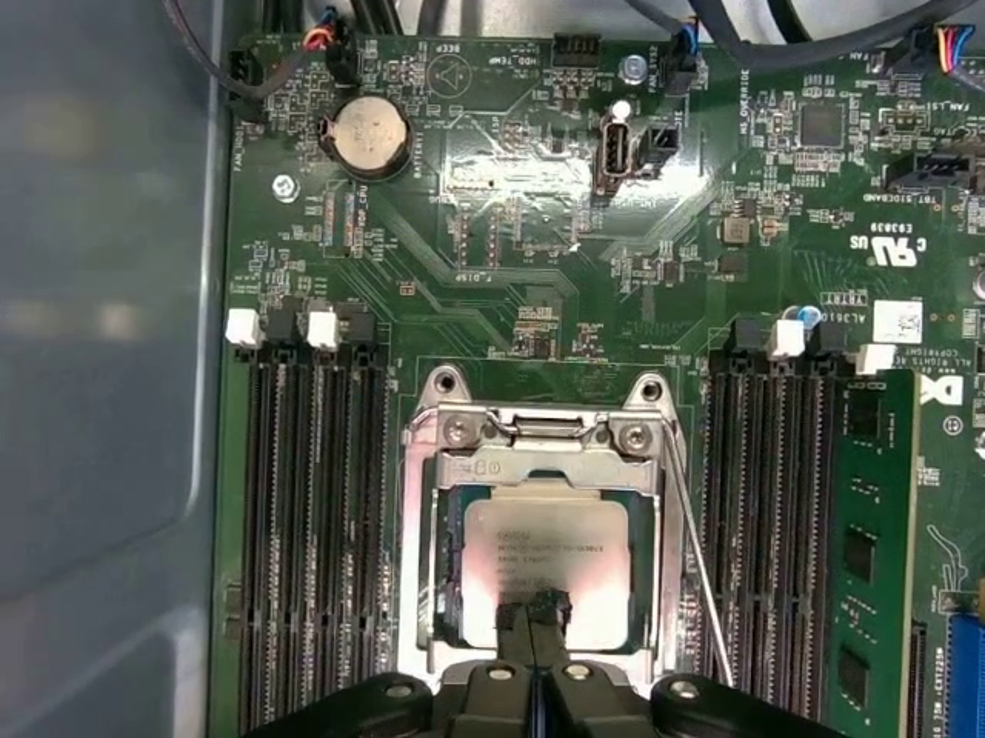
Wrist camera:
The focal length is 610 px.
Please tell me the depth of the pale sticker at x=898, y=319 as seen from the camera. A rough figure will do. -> Maybe 17 cm.
